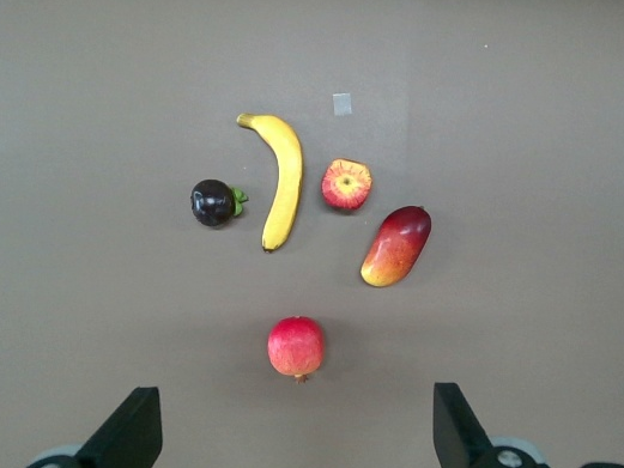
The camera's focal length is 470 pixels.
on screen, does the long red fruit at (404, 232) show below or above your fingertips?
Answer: Above.
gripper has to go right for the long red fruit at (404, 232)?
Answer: Yep.
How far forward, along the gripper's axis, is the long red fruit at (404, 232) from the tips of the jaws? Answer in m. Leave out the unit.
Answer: 0.437
